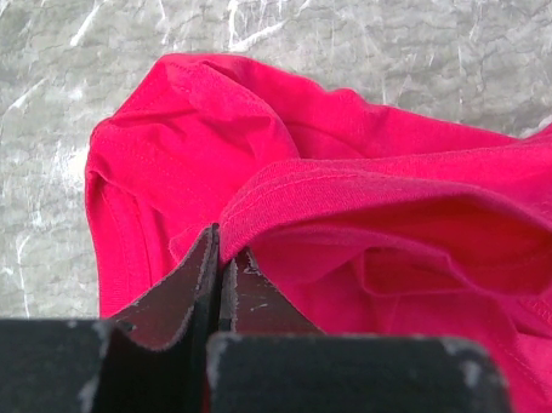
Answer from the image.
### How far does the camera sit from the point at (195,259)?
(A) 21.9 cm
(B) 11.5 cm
B

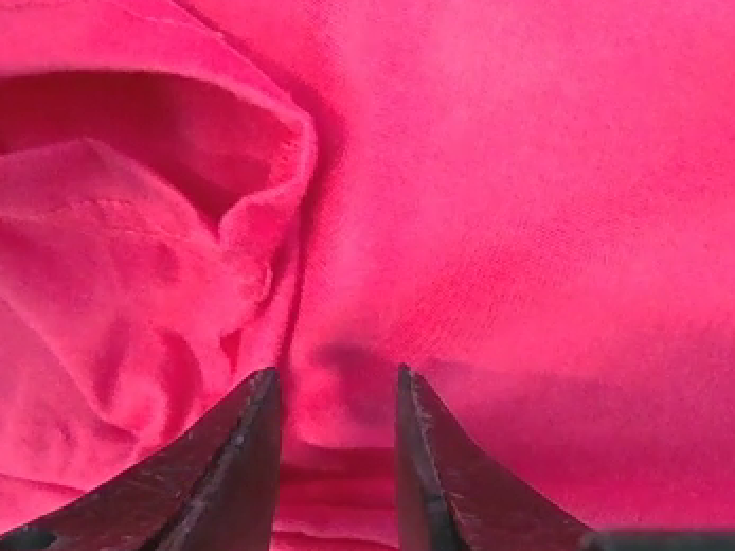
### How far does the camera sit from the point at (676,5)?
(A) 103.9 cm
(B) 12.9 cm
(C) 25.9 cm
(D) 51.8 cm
B

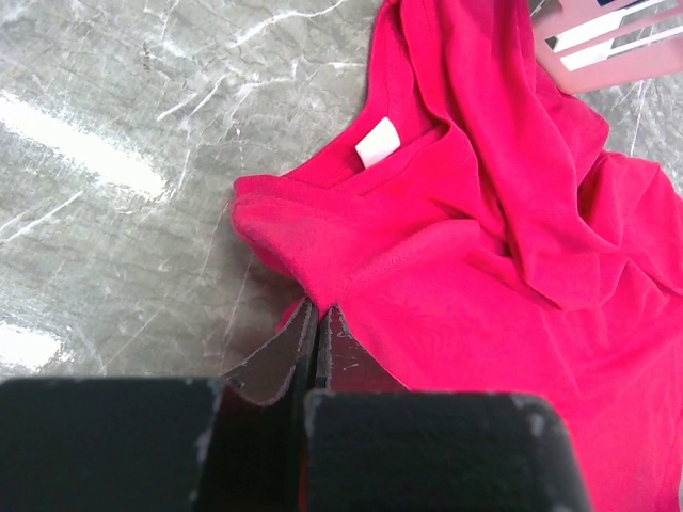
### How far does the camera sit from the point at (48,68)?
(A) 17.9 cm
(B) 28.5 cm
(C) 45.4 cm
A

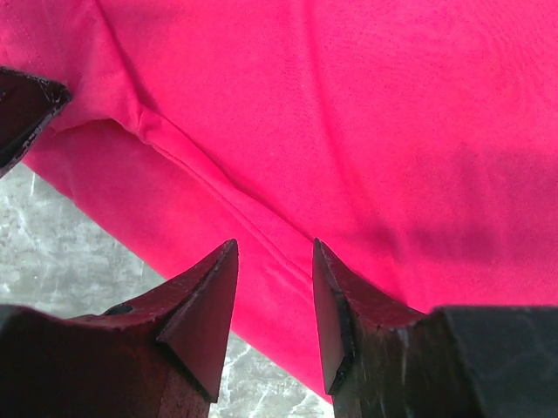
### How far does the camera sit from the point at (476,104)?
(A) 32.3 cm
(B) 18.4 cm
B

